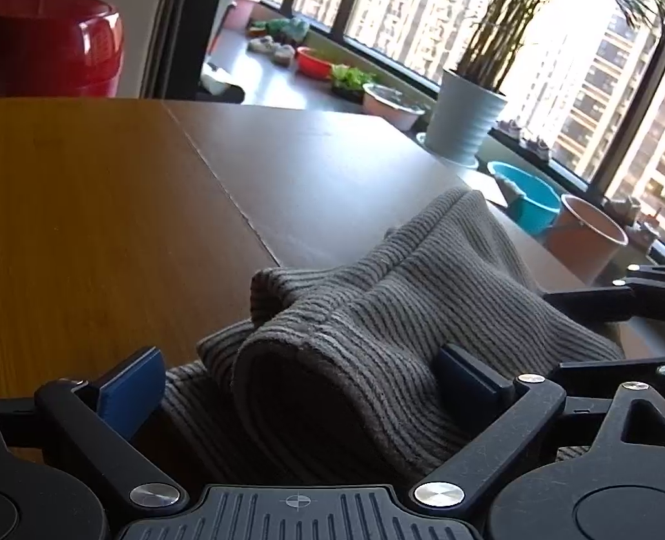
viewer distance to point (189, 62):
1.439 m
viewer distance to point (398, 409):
0.124 m
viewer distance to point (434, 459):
0.120 m
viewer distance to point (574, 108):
1.929 m
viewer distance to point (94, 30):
0.502 m
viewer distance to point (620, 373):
0.150 m
